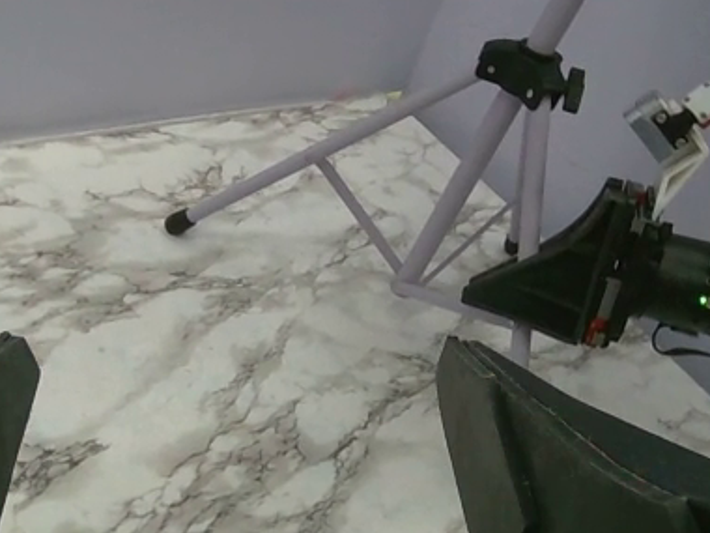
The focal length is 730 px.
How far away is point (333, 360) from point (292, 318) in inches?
2.01

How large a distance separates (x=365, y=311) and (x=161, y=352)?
195 mm

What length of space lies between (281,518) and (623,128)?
545 mm

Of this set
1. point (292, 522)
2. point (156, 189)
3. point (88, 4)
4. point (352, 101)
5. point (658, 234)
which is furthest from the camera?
point (352, 101)

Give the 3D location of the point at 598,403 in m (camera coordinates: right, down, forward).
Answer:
(0.217, 0.123, 0.688)

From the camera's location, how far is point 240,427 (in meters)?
0.529

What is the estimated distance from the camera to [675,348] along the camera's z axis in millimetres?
777

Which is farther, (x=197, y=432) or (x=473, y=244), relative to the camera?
(x=473, y=244)

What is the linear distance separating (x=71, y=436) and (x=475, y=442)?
0.409 metres

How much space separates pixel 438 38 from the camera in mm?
945

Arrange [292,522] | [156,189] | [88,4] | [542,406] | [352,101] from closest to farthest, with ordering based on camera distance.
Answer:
[542,406]
[292,522]
[88,4]
[156,189]
[352,101]

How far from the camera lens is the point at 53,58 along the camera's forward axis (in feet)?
2.103

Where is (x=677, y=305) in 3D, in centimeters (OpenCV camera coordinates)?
(18.9, 2.3, 45.8)

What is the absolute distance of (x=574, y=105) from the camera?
52.6 cm

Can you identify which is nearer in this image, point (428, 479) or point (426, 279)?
point (428, 479)

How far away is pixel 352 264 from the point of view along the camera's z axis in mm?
704

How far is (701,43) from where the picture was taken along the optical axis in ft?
2.369

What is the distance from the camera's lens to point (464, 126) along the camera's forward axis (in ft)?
3.067

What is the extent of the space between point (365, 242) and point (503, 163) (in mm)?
252

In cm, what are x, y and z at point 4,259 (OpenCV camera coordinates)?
(-28.0, -0.6, 55.7)

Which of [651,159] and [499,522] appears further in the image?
[651,159]

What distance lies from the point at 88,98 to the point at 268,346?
1.036 ft

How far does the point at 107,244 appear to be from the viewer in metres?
0.609
